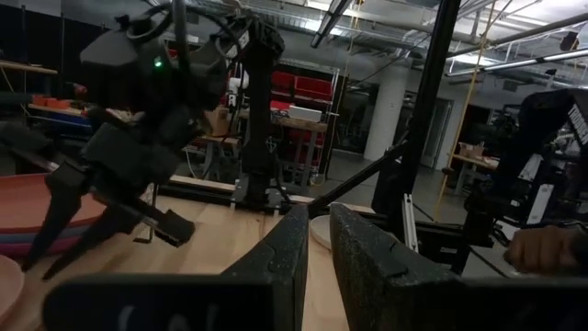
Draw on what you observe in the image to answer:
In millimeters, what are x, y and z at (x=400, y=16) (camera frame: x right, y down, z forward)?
(1457, -2133, 4141)

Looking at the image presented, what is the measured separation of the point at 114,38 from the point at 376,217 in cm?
67.8

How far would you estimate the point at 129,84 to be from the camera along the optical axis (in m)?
0.27

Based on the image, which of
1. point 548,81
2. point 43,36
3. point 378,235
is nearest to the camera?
point 378,235

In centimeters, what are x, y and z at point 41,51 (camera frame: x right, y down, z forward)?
(-293.2, -135.0, 339.1)

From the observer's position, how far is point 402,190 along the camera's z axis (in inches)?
29.32

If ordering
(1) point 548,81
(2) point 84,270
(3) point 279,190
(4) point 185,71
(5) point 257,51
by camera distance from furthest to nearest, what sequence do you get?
1. (1) point 548,81
2. (3) point 279,190
3. (5) point 257,51
4. (2) point 84,270
5. (4) point 185,71

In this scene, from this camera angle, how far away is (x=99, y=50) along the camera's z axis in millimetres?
265

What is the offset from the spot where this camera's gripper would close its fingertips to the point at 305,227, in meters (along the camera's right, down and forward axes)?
(-0.007, -0.002, -0.023)

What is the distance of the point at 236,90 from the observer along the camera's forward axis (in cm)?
255.7

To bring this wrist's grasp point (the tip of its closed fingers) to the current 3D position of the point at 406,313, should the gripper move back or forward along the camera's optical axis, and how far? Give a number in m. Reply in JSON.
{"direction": "back", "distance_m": 0.058}

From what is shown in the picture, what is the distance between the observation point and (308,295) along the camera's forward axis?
0.43 m

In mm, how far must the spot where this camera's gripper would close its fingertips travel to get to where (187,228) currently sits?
244

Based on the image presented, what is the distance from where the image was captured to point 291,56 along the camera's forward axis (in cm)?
523.2

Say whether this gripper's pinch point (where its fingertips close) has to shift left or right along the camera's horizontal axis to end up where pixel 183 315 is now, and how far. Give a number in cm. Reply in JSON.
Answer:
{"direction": "left", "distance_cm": 2.4}

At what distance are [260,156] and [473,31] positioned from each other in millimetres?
4647

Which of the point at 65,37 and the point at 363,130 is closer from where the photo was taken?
the point at 65,37

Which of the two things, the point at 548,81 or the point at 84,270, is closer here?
the point at 84,270

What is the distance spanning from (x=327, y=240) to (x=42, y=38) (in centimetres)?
440.6

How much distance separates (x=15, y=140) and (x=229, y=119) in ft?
7.80

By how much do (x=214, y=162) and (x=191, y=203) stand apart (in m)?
2.25

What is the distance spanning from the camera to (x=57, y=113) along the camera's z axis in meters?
2.54

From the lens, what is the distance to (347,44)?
517.3cm

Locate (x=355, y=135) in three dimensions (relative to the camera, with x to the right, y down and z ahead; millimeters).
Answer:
(1031, -571, 5220)

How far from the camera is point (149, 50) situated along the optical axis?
0.28m

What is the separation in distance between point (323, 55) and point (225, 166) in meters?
3.27

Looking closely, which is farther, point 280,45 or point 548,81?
point 548,81
